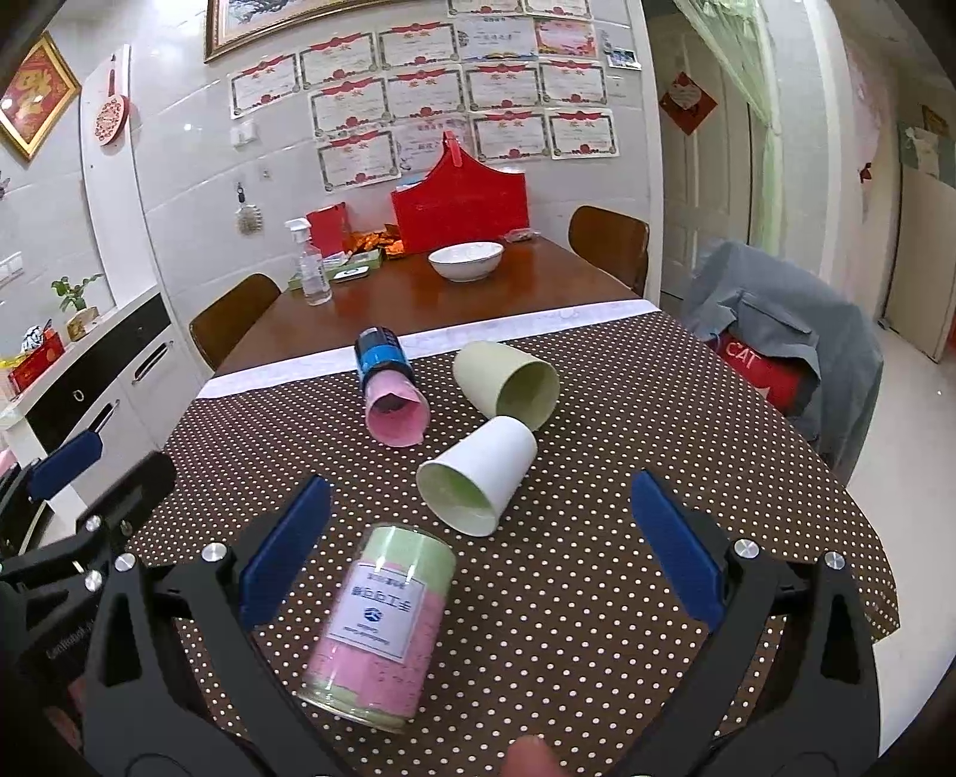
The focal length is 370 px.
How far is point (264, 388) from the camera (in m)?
0.514
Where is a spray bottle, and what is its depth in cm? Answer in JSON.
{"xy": [316, 290], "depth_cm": 81.6}
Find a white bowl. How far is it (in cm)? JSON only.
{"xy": [463, 263], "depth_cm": 74.2}
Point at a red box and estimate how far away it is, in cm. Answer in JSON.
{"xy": [330, 222], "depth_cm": 105.3}
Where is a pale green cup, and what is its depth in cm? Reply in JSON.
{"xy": [499, 379], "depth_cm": 33.4}
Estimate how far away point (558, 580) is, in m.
0.233
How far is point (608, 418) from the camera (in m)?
0.369
